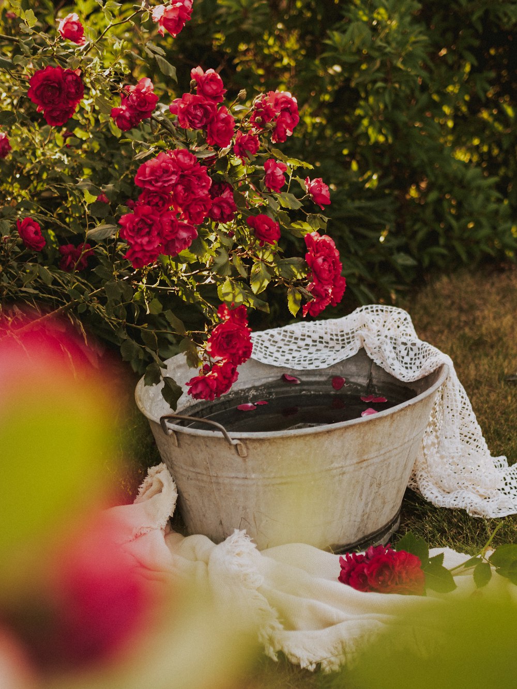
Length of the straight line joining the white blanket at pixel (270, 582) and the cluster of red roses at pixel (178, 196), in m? 0.758 metres
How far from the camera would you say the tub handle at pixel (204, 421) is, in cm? 186.3 centimetres
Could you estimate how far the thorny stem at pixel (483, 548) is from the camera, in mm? 1891 millimetres
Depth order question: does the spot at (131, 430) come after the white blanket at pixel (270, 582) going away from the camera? yes
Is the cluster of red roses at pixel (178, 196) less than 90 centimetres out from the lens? no
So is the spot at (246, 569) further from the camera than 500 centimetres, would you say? no
